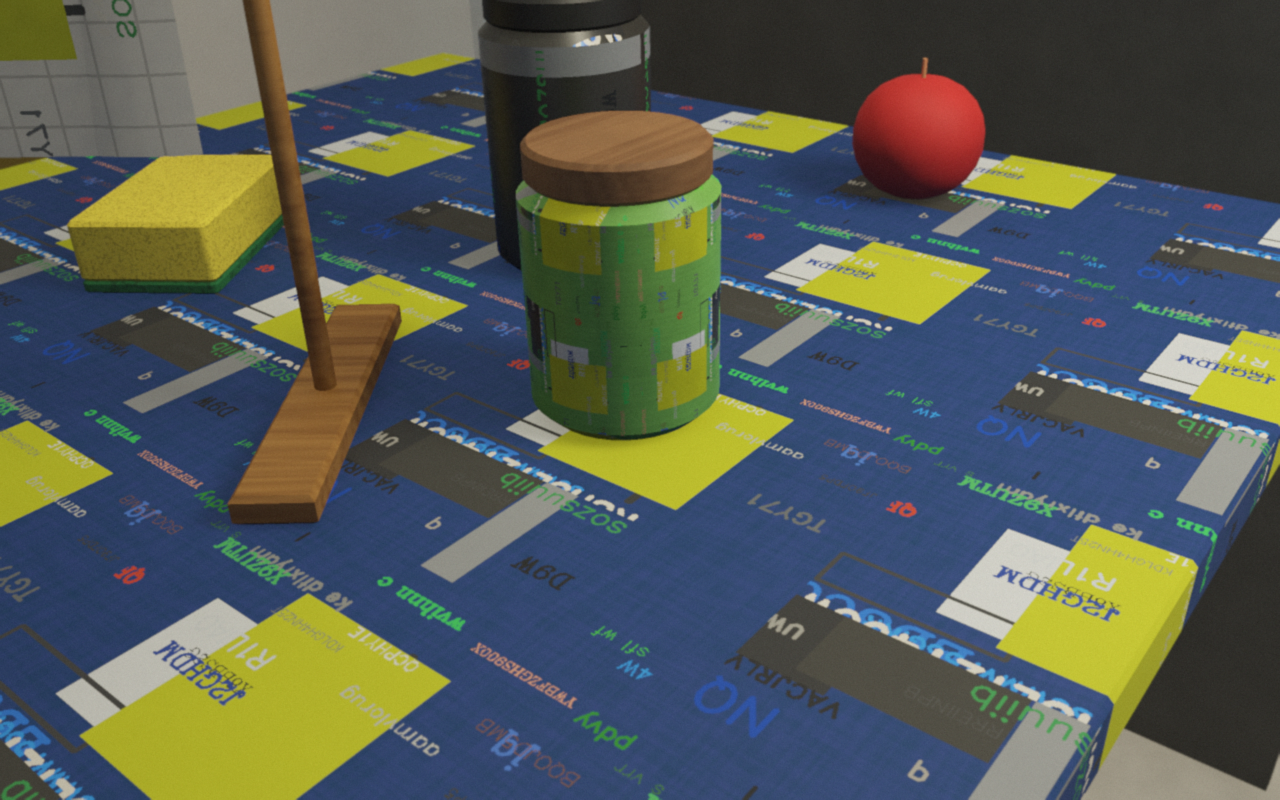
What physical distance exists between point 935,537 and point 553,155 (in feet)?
0.602

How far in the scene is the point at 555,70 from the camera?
524 millimetres

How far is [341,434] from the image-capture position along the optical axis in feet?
1.424

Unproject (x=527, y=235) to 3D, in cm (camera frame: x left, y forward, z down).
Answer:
(4.0, 41.8, -5.9)

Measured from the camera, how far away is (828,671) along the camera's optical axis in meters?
0.332

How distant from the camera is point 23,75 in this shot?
39.1 centimetres

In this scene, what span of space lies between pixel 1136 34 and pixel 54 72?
828mm

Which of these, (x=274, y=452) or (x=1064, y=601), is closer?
(x=1064, y=601)

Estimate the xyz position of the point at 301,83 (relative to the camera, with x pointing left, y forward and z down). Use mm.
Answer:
(758, 2601, -709)

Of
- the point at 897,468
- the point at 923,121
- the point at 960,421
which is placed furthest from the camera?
the point at 923,121

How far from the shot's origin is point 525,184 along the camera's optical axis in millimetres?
425

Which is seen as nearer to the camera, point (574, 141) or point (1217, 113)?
point (574, 141)

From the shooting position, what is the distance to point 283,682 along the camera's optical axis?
334 millimetres

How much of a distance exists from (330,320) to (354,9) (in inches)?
89.33

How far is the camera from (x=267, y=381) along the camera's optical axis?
0.495 meters

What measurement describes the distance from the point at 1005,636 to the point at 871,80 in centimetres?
84.8

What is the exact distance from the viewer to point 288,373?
50.1 cm
